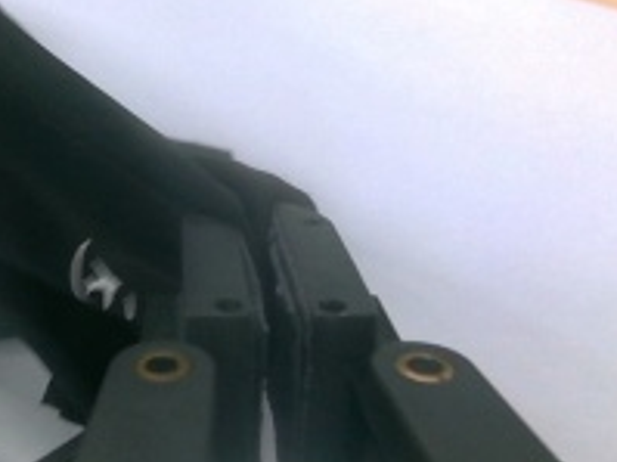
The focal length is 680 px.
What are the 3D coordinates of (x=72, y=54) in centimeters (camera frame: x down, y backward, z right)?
(-8.4, -30.3, -11.1)

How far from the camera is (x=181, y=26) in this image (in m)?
0.32

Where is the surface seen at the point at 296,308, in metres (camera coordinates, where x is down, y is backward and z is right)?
(0.010, -0.085, -0.002)

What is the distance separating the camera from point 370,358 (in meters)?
0.07

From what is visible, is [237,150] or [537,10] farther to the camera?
[537,10]

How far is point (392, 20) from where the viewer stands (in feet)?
1.06

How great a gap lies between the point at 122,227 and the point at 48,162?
21 millimetres

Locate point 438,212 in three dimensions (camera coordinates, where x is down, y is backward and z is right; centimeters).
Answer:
(-0.7, -24.6, 4.4)

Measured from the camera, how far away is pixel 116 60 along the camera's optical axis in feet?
0.98

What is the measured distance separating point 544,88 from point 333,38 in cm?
9.1

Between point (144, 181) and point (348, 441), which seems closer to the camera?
point (348, 441)

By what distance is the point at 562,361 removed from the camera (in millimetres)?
210

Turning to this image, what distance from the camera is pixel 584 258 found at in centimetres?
23.4

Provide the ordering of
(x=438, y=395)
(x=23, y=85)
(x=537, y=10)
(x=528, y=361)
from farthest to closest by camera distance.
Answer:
(x=537, y=10)
(x=528, y=361)
(x=23, y=85)
(x=438, y=395)

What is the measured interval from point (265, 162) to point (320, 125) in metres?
0.03

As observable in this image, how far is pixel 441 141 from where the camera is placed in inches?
10.61

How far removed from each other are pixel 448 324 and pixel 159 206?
0.386 ft

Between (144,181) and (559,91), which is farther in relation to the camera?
(559,91)

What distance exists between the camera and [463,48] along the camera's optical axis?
1.017 feet

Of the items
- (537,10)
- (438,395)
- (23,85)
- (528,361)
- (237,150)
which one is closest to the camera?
(438,395)

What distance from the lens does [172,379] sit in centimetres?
6.8

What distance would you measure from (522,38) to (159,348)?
283 millimetres

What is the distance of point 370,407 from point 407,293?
15.2 cm
